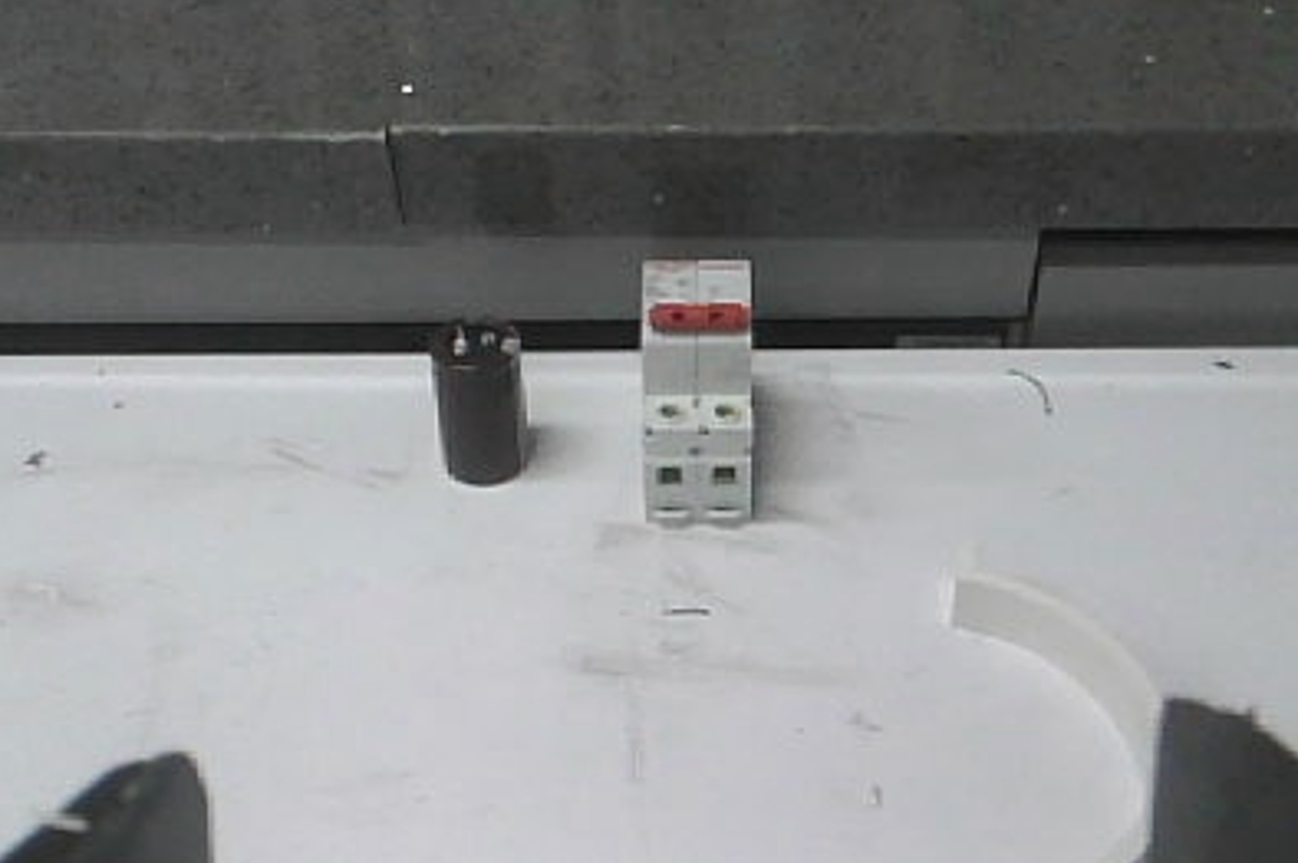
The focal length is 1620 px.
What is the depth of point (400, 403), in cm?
58.7
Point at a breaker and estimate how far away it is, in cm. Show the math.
Pixel: (696, 298)
Endpoints: (696, 261), (696, 522)
Apparent size = 522 - 261 = 261 px
True size: about 8.5 cm
Distance from the camera = focal length * true size / apparent size = 1620 * 8.5 / 261 = 52.8 cm
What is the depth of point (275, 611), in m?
0.508
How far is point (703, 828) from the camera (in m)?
0.443
